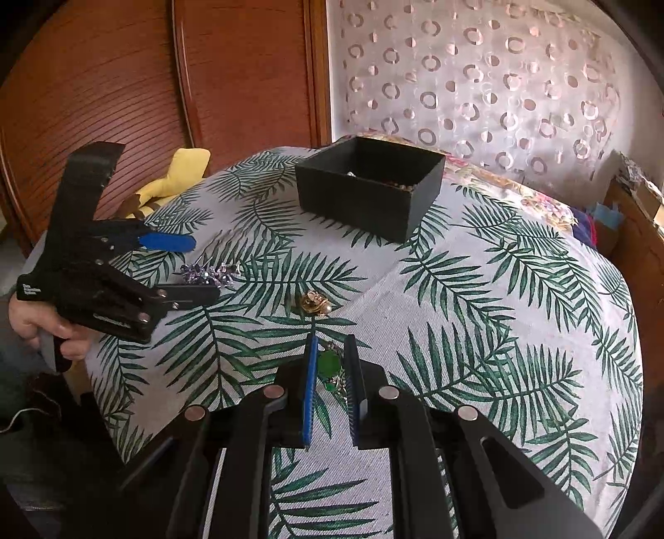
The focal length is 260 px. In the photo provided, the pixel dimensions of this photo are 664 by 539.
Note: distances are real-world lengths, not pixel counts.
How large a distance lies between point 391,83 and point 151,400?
230.0cm

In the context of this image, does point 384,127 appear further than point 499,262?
Yes

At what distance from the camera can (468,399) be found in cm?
13.1

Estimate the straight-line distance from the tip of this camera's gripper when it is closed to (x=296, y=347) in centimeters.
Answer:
4.6

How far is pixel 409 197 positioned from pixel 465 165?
49.68 inches

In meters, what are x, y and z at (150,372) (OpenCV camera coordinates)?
(-0.140, 0.072, 0.152)

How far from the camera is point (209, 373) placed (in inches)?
6.08

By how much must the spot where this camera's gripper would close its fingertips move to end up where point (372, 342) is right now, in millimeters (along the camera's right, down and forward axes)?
(27, 6, 37)

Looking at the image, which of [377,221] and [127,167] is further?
[127,167]

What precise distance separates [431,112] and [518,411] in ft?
7.00

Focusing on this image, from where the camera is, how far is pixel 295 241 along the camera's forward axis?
0.25m

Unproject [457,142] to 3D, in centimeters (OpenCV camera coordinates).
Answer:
(100.3, -108.4, 162.7)

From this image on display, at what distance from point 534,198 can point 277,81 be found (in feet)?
4.42

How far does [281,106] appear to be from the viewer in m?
1.01

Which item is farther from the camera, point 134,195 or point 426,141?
point 426,141

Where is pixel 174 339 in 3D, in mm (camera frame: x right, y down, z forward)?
(-126, 49, 174)

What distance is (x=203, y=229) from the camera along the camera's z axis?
0.910 feet

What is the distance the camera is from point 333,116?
2.07m

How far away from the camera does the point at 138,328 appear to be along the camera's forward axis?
119 mm

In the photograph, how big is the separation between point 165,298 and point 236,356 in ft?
0.21

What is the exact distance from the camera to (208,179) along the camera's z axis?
389 mm

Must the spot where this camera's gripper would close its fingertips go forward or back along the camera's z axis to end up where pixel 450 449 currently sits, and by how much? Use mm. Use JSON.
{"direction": "back", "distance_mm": 71}

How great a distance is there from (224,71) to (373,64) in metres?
1.50

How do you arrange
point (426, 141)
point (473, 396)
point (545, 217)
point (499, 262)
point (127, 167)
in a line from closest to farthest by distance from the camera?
point (473, 396), point (499, 262), point (127, 167), point (545, 217), point (426, 141)

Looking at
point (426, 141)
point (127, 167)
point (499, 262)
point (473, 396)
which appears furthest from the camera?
point (426, 141)

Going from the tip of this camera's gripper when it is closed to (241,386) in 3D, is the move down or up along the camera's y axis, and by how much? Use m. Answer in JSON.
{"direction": "down", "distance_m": 0.033}

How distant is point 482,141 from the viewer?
4.900 ft
